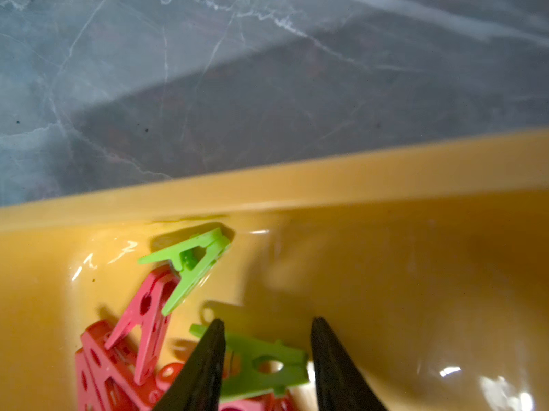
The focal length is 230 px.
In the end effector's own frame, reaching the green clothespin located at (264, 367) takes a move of 0.2 cm to the right, 1.8 cm down and 0.3 cm back.
